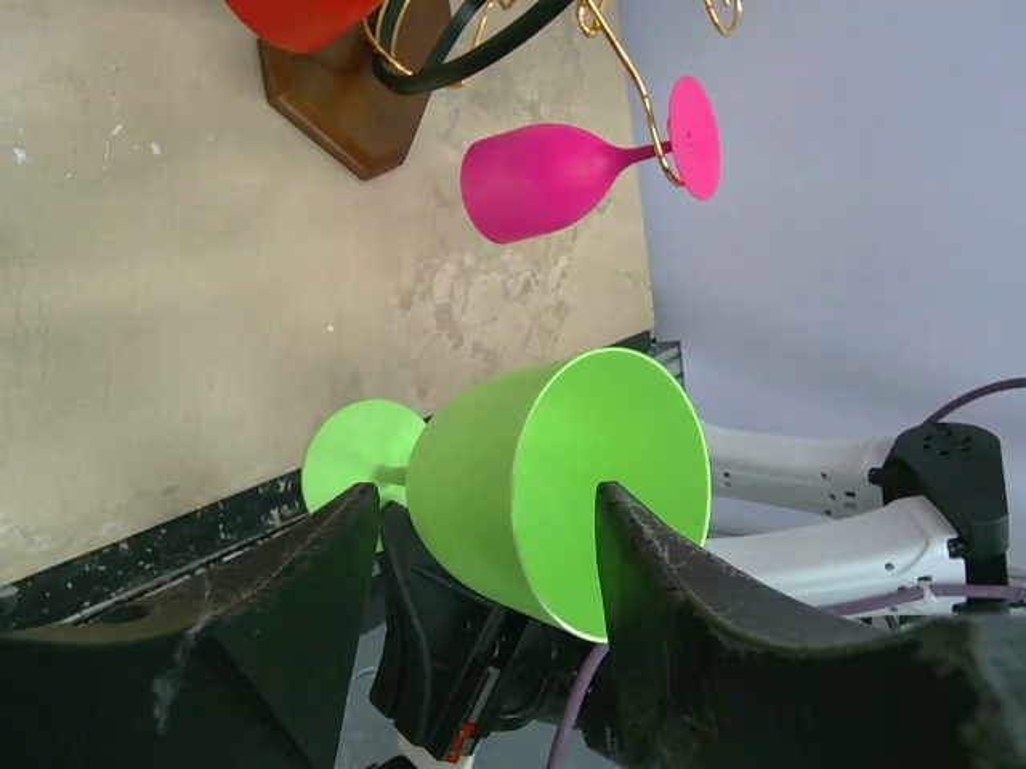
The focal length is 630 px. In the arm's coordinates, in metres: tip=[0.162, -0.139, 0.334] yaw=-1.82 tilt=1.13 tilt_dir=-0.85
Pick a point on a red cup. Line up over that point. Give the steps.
Red cup: pixel (294, 24)
Going straight down, the gripper lands at: (71, 436)
Offset right in the picture ≈ 0.063 m
Offset up in the picture ≈ 0.219 m
Picture right, in the arm's axes = (cos(yaw), sin(yaw)) = (cos(-1.82), sin(-1.82)) = (-0.247, -0.969)
Picture up, in the arm's axes = (-sin(yaw), cos(yaw)) = (0.969, -0.247)
Move = offset right * picture right + offset up * picture up = 0.063 * (-0.247, -0.969) + 0.219 * (0.969, -0.247) = (0.197, -0.115) m
Target = tip + move = (0.162, -0.139) + (0.197, -0.115) = (0.359, -0.254) m
Distance to move = sqrt(0.197^2 + (-0.115)^2) = 0.228 m
Lined up to begin with (within 0.02 m)? 0.228 >= 0.02, so no
